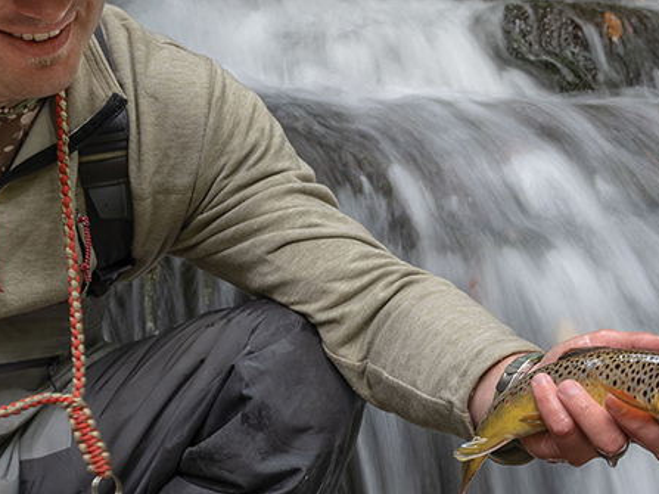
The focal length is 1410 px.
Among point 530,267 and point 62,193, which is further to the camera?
point 530,267

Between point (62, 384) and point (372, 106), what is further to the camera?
point (372, 106)

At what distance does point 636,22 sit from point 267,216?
478 centimetres

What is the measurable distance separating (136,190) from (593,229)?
8.57ft

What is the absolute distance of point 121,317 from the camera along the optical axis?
12.6 feet

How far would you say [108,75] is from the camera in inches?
94.1

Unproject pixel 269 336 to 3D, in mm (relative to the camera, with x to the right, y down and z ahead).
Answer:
(-104, 156, 2447)

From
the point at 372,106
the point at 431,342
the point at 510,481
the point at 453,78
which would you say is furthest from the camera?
the point at 453,78

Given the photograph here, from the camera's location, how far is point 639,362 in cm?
185

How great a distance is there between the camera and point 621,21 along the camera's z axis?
6.91 meters

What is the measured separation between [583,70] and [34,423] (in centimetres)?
475

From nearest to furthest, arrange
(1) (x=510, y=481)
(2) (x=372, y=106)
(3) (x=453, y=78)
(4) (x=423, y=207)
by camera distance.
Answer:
(1) (x=510, y=481)
(4) (x=423, y=207)
(2) (x=372, y=106)
(3) (x=453, y=78)

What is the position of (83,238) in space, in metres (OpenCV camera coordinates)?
(-0.42, -0.01, 2.43)

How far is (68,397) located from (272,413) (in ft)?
1.11

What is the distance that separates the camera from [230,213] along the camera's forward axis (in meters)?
2.55

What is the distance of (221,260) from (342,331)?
312mm

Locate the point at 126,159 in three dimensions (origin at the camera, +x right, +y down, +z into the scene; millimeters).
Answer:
(-340, -144, 2408)

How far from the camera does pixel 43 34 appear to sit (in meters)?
2.07

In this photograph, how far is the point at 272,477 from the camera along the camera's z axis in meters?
2.36

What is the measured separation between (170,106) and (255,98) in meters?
0.22

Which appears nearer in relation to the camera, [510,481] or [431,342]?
[431,342]

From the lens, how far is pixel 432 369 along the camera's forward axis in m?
2.26

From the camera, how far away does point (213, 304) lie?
12.6ft
